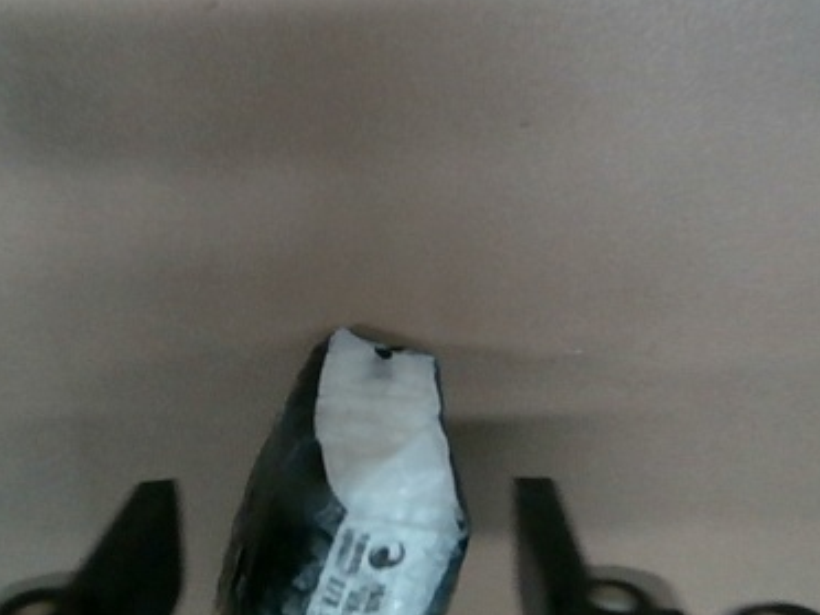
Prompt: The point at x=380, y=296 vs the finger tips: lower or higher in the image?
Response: Higher

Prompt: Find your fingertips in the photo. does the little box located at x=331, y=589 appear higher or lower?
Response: Lower

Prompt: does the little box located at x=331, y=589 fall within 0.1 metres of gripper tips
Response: Yes

